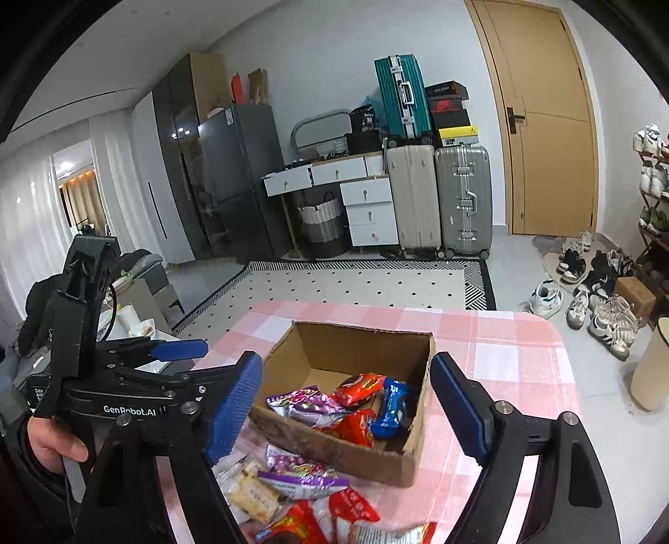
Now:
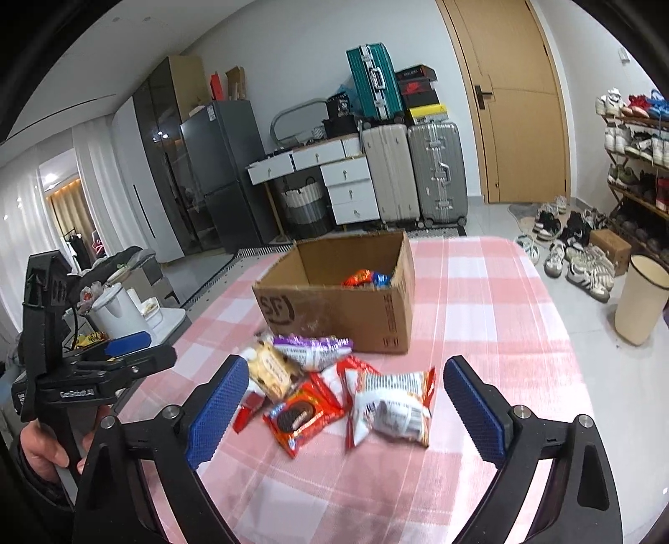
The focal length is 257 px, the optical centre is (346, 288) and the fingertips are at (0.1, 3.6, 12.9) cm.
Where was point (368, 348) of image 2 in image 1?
[367, 476]
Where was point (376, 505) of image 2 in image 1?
out of view
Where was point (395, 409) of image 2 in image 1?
out of view
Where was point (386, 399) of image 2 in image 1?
out of view
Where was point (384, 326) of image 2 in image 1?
[387, 473]
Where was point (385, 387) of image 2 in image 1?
out of view
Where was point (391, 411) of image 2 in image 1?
out of view
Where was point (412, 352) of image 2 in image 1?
[417, 485]
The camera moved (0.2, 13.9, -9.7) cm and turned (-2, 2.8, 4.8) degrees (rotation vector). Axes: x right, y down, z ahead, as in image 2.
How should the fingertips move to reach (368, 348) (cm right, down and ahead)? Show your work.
In image 1: (367, 476)
Lens distortion: too large to triangulate
Depth: about 36.3 cm
Right of the camera: about 3.2 cm
Down from the camera: about 8.6 cm
From the fingertips = (right, down, depth) - fingertips = (3.2, 8.6, 36.3) - (0.1, 3.6, 12.9) = (3.1, 5.0, 23.4) cm
Is that point where the fingertips would close? no
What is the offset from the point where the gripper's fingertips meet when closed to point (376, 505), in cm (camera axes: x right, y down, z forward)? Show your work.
In image 1: out of view, so can't triangulate
Depth: about 18.7 cm
Right of the camera: about 3.0 cm
Down from the camera: about 21.6 cm
From the fingertips = (right, down, depth) - fingertips = (3.0, 21.6, 18.7) - (0.1, 3.6, 12.9) = (2.9, 18.0, 5.8) cm
Is that point where the fingertips would close? no
